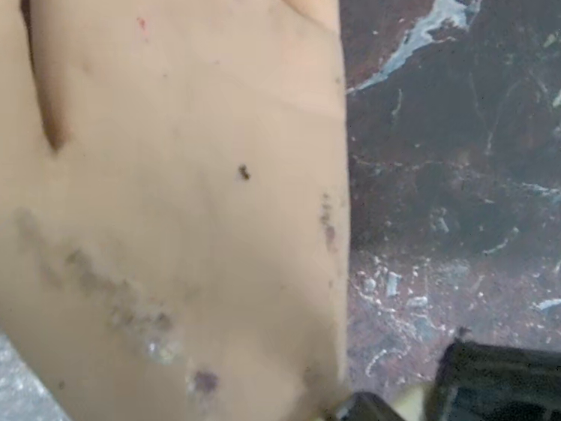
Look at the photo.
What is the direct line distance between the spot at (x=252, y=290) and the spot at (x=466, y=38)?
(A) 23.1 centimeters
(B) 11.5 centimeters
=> (B) 11.5 centimeters
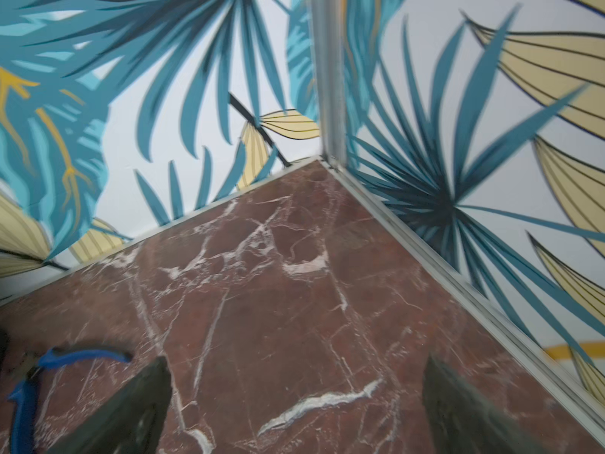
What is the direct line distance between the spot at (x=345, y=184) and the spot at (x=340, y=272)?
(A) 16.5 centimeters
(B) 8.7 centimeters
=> (A) 16.5 centimeters
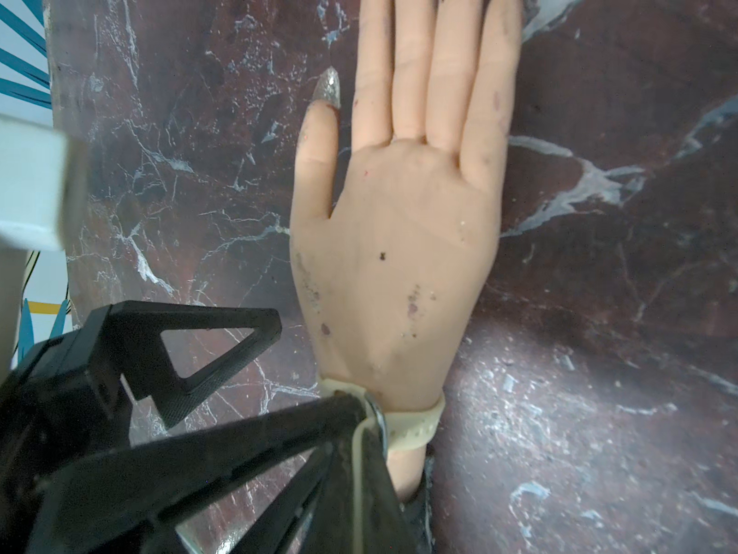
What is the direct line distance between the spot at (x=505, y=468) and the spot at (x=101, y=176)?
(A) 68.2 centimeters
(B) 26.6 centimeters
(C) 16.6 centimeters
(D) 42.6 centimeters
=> (D) 42.6 centimeters
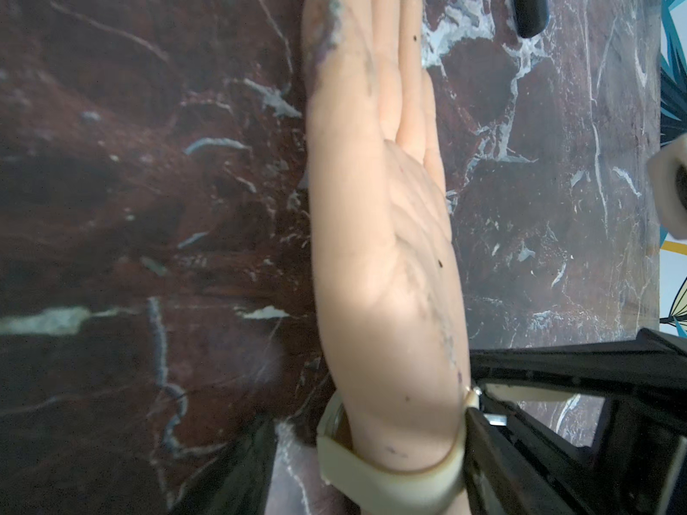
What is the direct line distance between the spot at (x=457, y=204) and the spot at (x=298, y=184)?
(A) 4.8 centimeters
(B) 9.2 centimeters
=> (B) 9.2 centimeters
